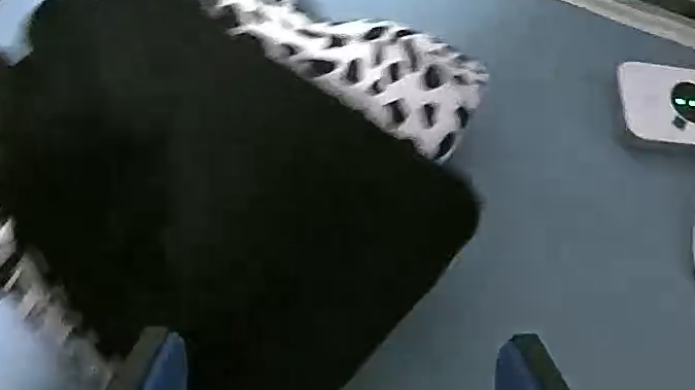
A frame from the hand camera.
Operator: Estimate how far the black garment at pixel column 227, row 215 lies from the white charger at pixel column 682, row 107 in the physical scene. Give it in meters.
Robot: approx. 0.331 meters
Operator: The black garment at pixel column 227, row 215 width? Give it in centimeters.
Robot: approx. 17.9 centimeters
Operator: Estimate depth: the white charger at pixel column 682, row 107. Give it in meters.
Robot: approx. 0.413 meters
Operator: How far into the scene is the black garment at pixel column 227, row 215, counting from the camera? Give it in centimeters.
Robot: approx. 31.4 centimeters
